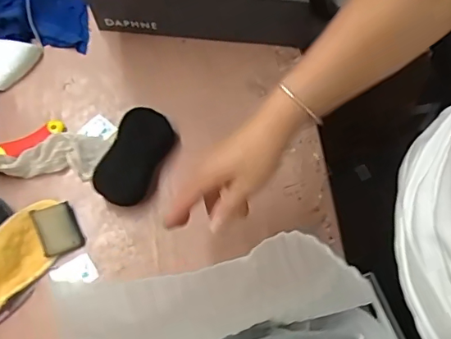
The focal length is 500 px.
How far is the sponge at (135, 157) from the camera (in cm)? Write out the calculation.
Endpoints: (161, 113), (111, 204)
Real span ≈ 13.0 cm
Span in the image = √((161 - 111)² + (204 - 113)²) = 104 px
Depth = focal length × real span / span in the image = 500 × 13.0 / 104 = 62.5 cm
